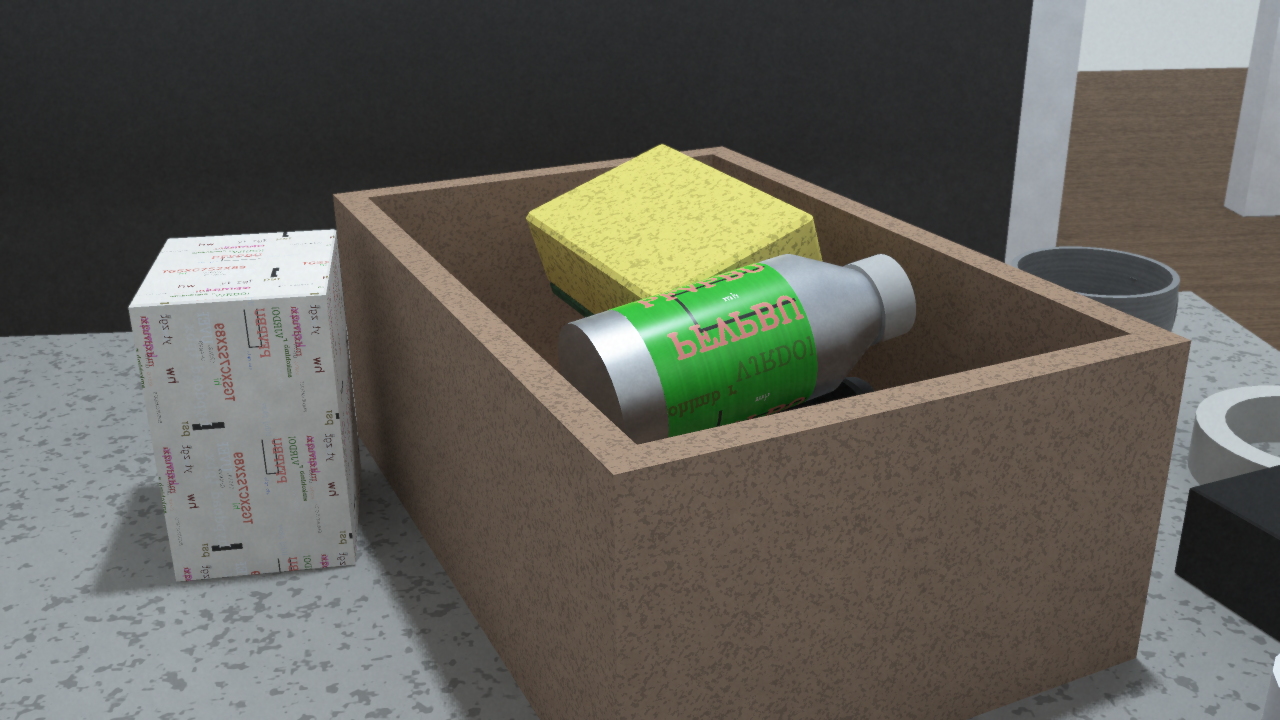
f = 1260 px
lens-to-box at <250, 403> distance: 46.8cm
the bottle at <734, 343> depth: 40.0cm
more distant: pixel <331, 91> or pixel <275, 342>: pixel <331, 91>
depth to pixel <994, 657>: 40.8cm
measured depth of pixel <249, 533>: 48.9cm
depth gap pixel <1193, 585> vs pixel <663, 348>: 9.1cm
3D distance between pixel <663, 348> and the box at <250, 403>: 17.1cm
